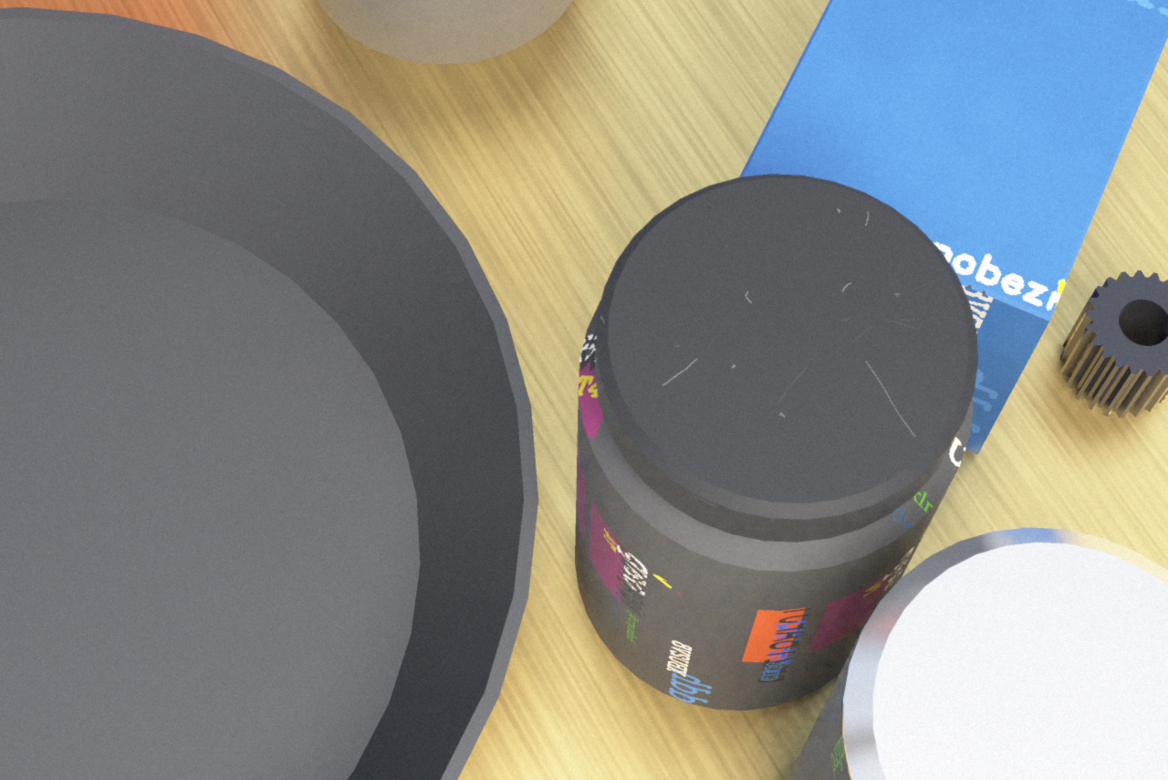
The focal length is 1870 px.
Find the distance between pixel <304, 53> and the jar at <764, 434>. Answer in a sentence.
My estimate is 22.0 centimeters.
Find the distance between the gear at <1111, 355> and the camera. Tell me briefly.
42.0 centimeters from the camera.
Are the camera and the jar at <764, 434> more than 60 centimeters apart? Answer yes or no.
No.
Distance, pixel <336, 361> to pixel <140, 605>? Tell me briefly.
approx 7.2 centimeters
